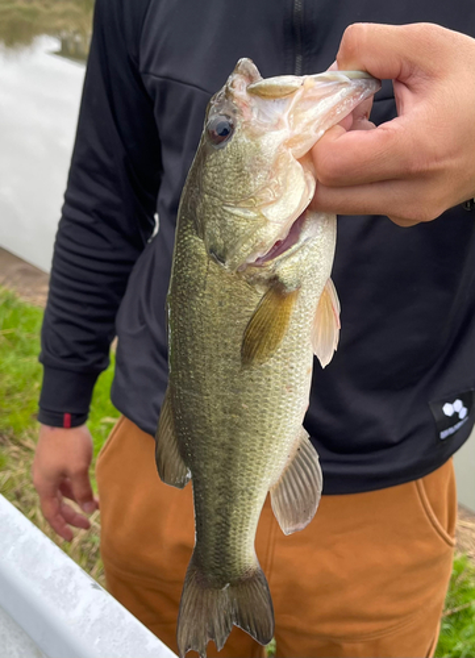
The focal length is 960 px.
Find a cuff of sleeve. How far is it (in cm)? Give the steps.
Position in the image: (66, 398)
Endpoints: (51, 425), (78, 373)
Apparent span = √((78 - 51)² + (425 - 373)²) = 59 px
Actual span ≈ 6.5 cm
Depth = focal length × actual span / apparent span = 960 × 6.5 / 59 = 105.8 cm
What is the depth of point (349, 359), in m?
0.855
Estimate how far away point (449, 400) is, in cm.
88.8
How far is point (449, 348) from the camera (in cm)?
88.9
